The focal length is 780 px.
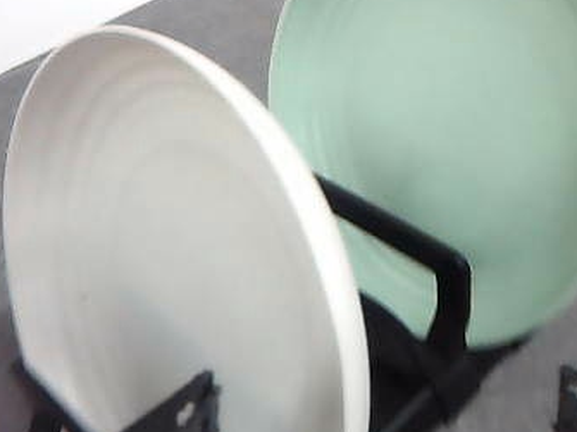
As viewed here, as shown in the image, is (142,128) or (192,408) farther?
(142,128)

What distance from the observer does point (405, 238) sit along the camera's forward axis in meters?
0.34

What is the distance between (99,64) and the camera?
0.29 meters

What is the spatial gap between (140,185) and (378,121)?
136mm

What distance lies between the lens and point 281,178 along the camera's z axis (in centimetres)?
22.1

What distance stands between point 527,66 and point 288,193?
16.0 centimetres

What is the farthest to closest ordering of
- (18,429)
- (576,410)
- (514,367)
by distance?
1. (18,429)
2. (514,367)
3. (576,410)

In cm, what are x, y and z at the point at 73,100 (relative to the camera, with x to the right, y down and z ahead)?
(-8.1, -4.4, 31.2)

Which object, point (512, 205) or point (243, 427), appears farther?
point (512, 205)

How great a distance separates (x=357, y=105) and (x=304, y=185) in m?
0.19

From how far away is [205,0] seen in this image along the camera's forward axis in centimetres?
71.4

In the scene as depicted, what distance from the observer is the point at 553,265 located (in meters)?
0.32

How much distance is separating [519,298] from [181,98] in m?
0.17

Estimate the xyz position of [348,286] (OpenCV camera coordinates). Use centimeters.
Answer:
(1.6, 1.9, 20.9)

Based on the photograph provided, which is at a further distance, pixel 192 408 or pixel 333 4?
pixel 333 4

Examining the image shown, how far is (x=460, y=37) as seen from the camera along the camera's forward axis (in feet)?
1.15

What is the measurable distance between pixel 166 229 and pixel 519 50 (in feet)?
0.55

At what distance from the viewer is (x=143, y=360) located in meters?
0.33

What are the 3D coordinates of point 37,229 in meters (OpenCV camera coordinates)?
(-0.106, 0.006, 0.353)

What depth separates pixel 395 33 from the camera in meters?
0.38

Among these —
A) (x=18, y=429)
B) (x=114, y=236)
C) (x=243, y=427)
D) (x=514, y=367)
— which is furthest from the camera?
(x=18, y=429)

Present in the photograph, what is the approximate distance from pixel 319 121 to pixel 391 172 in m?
0.05

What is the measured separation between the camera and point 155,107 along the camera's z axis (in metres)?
0.28
